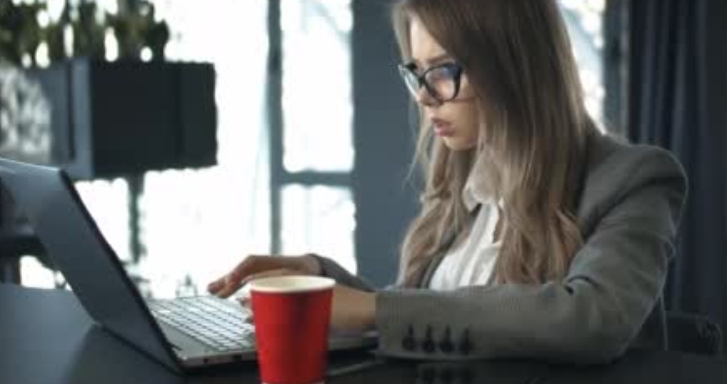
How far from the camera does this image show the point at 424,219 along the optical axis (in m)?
1.75

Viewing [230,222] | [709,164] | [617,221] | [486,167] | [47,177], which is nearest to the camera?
[47,177]

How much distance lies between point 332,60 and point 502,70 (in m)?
4.10

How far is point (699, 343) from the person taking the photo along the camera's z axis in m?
1.43

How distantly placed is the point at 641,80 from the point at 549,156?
2970 millimetres

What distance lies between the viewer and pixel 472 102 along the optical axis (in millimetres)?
1494

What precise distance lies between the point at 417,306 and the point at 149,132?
3.34 metres

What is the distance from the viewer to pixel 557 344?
1132 millimetres

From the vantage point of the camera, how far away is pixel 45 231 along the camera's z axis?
4.15 ft

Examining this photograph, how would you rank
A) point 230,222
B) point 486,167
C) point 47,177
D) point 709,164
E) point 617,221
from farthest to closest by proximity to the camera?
point 230,222 → point 709,164 → point 486,167 → point 617,221 → point 47,177

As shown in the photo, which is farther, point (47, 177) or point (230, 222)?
point (230, 222)

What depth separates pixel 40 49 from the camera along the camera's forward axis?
14.9 feet

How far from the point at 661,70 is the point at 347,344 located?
3.29 metres

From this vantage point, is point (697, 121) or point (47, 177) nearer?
point (47, 177)

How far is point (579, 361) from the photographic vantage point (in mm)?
1139

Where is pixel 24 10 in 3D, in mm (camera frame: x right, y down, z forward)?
(-1445, -771, 4682)

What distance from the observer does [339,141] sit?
218 inches

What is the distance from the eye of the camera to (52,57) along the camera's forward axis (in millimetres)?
4522

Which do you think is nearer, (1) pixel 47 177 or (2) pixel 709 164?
(1) pixel 47 177

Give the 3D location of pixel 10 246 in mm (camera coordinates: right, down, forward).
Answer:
(-1340, 206, 4181)

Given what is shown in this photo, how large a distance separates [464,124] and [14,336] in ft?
2.13

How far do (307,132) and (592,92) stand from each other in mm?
1669

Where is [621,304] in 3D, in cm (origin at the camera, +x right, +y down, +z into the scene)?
(28, 12, 118)
